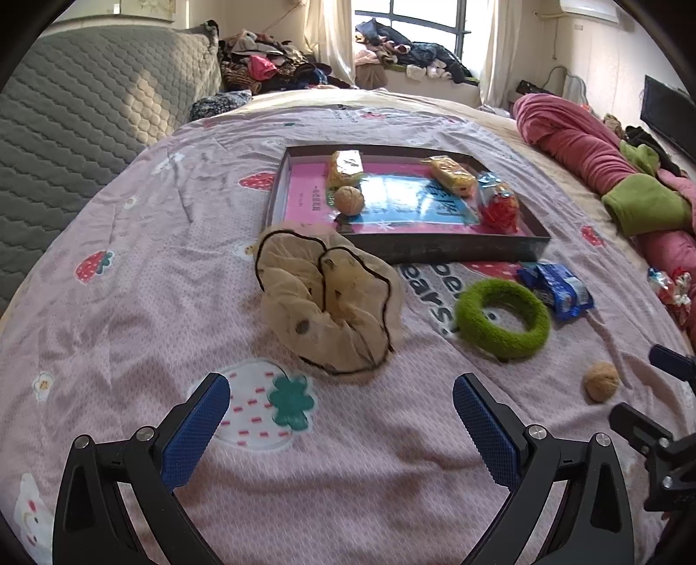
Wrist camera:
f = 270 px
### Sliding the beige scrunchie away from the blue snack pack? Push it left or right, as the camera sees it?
Left

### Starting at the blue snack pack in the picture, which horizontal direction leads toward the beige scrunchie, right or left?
Left

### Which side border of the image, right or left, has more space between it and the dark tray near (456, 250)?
Left

